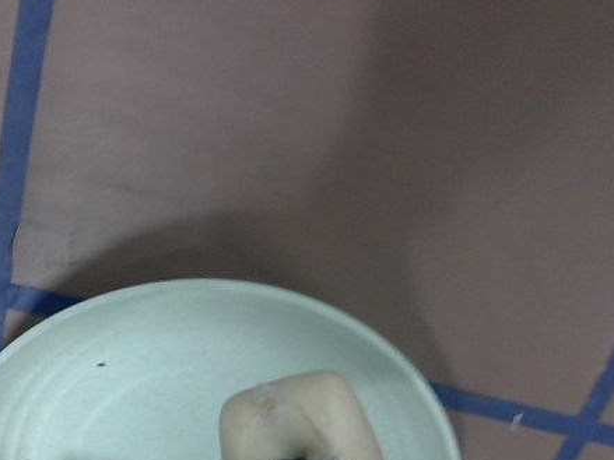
Input: Estimate the camera's range to the spot at (407, 397).
Output: 9.5 inches.
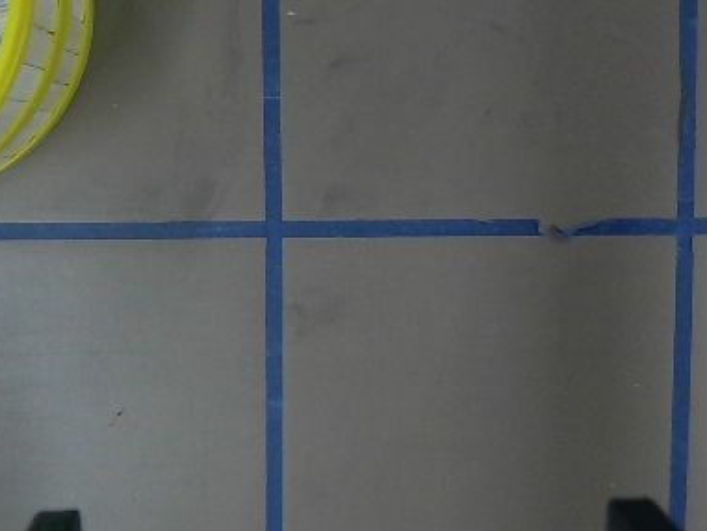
Input: Estimate the camera's range to the spot at (357, 457).
Output: 20.3 inches.
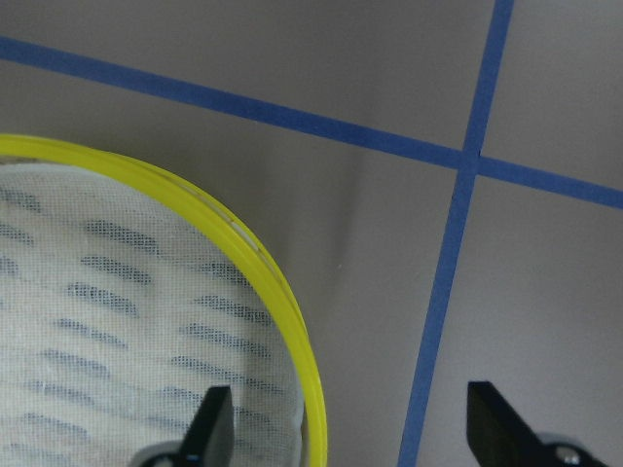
Input: Estimate the camera's range to the spot at (25, 395).
Output: 7.8 inches.
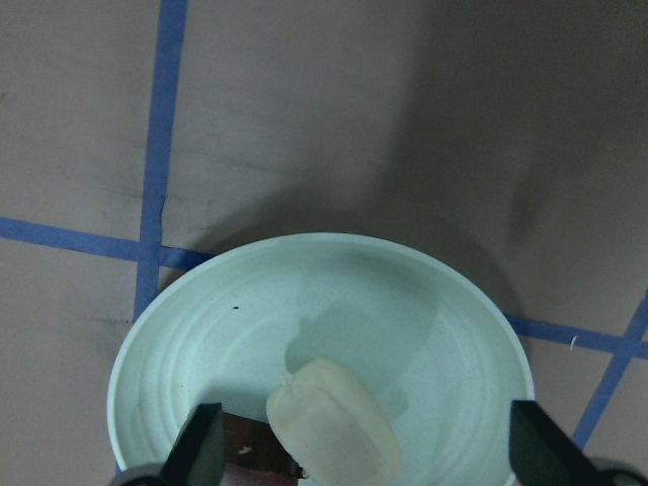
Input: Estimate the camera's range to the spot at (308, 221).
Output: 8.4 inches.
